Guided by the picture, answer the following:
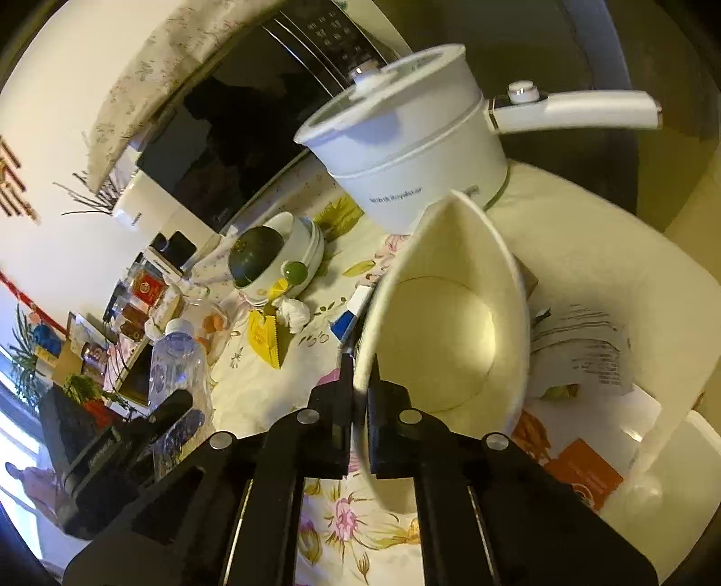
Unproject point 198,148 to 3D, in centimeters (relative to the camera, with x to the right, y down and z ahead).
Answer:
(-28.4, -25.5, 37.6)

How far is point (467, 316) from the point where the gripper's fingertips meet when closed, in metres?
0.08

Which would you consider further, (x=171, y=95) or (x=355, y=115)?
(x=171, y=95)

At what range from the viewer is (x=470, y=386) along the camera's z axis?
6.25 inches

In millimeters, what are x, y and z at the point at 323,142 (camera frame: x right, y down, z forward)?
(-37, -154, 251)

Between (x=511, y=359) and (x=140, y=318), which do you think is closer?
(x=511, y=359)

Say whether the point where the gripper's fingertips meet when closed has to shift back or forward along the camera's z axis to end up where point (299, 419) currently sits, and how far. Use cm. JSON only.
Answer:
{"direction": "back", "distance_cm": 5.4}

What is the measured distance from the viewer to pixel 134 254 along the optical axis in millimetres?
767

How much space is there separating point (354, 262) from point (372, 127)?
207mm

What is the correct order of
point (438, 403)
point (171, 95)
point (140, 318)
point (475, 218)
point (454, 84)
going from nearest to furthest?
1. point (475, 218)
2. point (438, 403)
3. point (454, 84)
4. point (171, 95)
5. point (140, 318)

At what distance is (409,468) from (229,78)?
51.6 cm

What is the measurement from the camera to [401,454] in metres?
0.07

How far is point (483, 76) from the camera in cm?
38.4

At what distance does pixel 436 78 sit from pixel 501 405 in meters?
0.26

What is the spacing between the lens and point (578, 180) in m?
0.27

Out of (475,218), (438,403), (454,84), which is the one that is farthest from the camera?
(454,84)

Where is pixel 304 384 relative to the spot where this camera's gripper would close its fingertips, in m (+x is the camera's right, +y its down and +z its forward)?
(-0.069, 0.073, 0.192)

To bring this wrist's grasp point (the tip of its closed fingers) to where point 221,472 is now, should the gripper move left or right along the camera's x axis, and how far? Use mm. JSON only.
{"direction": "left", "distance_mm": 36}

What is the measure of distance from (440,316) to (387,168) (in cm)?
16.7

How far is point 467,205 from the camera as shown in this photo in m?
0.13

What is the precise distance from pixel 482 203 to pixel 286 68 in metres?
0.36

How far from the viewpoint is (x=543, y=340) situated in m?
0.16

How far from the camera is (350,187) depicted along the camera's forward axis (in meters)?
0.31

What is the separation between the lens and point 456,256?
0.15 meters

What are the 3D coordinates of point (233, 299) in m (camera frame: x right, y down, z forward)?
(-0.289, 0.011, 0.585)

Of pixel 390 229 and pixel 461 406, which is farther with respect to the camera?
pixel 390 229

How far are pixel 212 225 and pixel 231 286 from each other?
0.17 meters
